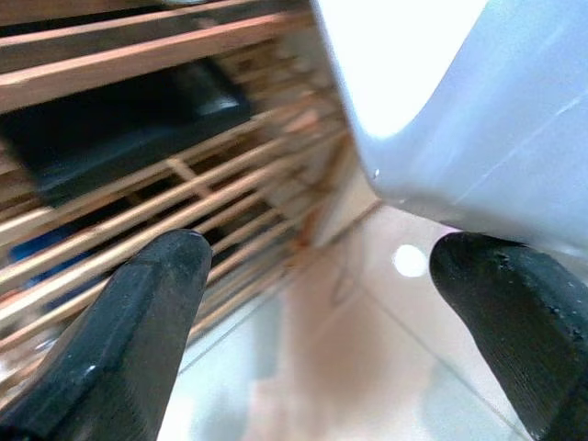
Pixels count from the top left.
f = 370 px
Question: What depth does the camera see the point at [230, 190] at (centimetres)?
Answer: 37.4

Question: From this vantage point, how far off is the point at [497, 351] (centimetres)?
Answer: 7.7

Question: Which is nearer in depth, the point at [366, 231] or the point at [459, 247]?
Answer: point at [459, 247]

